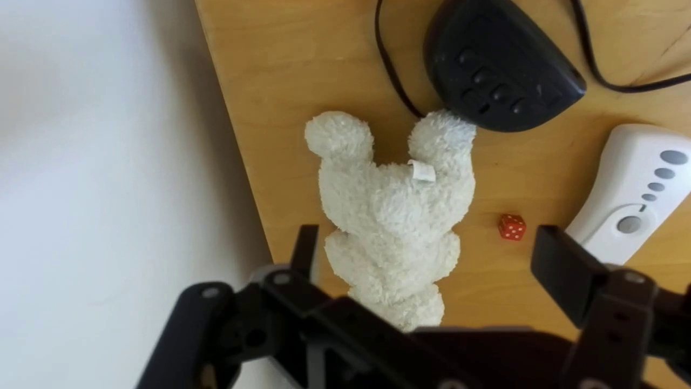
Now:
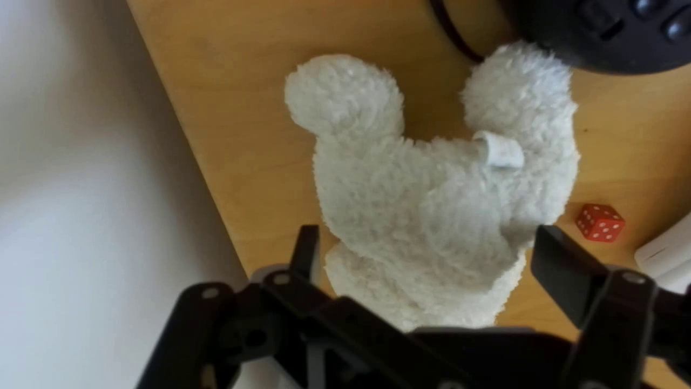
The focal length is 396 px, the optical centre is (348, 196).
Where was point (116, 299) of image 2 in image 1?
[185, 260]
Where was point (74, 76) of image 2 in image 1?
[174, 114]
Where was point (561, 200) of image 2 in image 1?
[462, 203]
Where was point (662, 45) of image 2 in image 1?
[514, 117]
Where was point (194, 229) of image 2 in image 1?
[233, 222]
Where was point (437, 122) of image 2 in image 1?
[400, 154]
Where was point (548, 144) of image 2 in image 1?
[451, 169]
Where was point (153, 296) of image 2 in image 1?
[205, 264]
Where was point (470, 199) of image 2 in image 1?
[400, 196]
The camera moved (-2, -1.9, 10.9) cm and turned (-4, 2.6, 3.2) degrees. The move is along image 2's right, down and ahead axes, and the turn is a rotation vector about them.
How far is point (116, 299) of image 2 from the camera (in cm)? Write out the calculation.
Match in image 1: (185, 260)
Lens distortion: small
With the camera's turn undone = (185, 260) rotated by (4, -2.6, -3.2) degrees = (168, 242)
Disparity in y = 242 - 299 = -57 px
Pixels from centre = 242 - 196 = 46 px
Depth = (focal length * move down - pixels from centre * move ahead) / disparity = (396 * (-1.9) - 46 * 10.9) / (-57) = (-752.4 - 501.4) / (-57) = -1253.8 / (-57) = 22.0 cm
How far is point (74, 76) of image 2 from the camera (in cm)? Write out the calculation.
Match in image 1: (174, 114)
Lens distortion: small
With the camera's turn undone = (174, 114) rotated by (4, -2.6, -3.2) degrees = (144, 93)
Disparity in x = 144 - 74 = 70 px
Pixels from centre = 144 - 348 = -204 px
Depth = (focal length * move right - pixels from centre * move ahead) / disparity = (396 * (-2) - (-204) * 10.9) / 70 = (-792 - (-2223.6)) / 70 = 1431.6 / 70 = 20.5 cm
